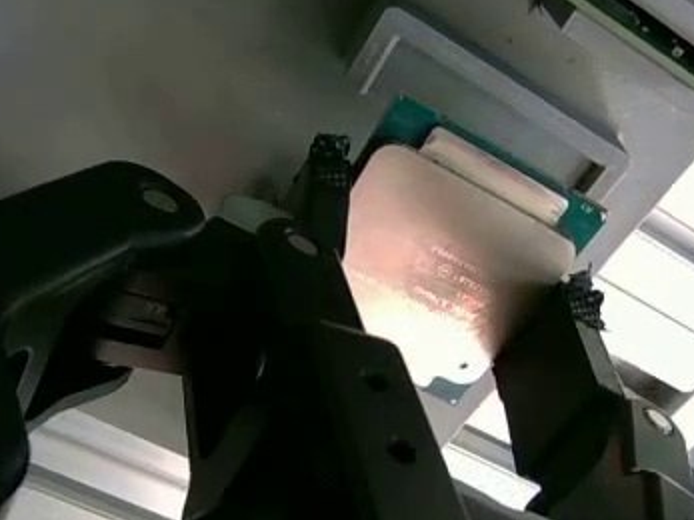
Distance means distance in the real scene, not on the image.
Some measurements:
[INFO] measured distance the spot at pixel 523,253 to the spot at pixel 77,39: 10 centimeters
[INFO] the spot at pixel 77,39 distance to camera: 16 centimeters
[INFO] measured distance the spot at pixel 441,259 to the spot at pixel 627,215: 6 centimeters
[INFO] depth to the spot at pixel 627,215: 18 centimeters
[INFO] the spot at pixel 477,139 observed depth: 14 centimeters
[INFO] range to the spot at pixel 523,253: 14 centimeters
